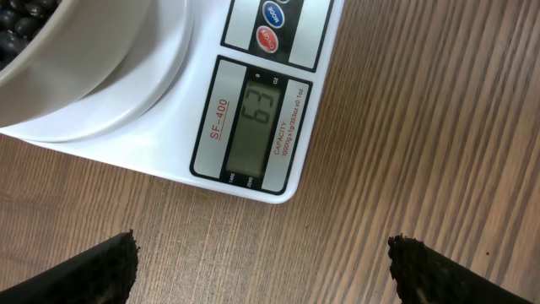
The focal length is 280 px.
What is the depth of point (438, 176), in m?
0.174
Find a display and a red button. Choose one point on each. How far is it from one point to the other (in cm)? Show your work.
Display: at (254, 130), depth ~ 15.4 cm
Red button: at (267, 38), depth ~ 15.2 cm
Difference across the image ~ 5.2 cm
Depth difference = 15.4 - 15.2 = 0.2 cm
Total distance = sqrt(difference across the image**2 + depth difference**2) = sqrt(5.2**2 + 0.2**2) = 5.2 cm
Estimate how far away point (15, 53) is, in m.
0.116
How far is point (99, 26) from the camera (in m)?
0.082
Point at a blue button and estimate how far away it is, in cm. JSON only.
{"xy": [272, 12], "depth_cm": 15.2}
